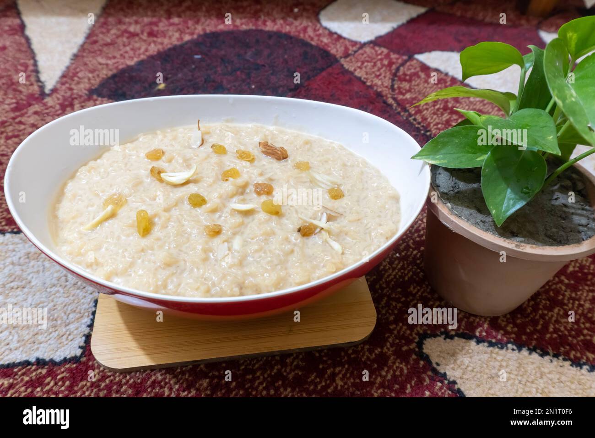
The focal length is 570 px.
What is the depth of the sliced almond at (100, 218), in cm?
36.4
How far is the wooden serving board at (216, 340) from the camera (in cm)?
36.6
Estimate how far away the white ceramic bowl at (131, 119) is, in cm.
40.6
